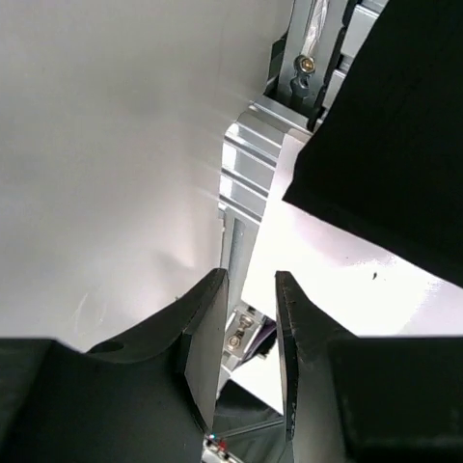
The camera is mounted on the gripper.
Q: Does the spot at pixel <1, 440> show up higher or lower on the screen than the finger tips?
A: The spot at pixel <1, 440> is lower in the picture.
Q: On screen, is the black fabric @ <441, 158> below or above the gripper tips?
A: The black fabric @ <441, 158> appears above the gripper tips in the photo.
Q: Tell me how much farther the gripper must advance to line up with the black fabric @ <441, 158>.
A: About 4.2 cm along the axis.
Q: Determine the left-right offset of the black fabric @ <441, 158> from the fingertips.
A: For the black fabric @ <441, 158>: 7.8 cm to the right.
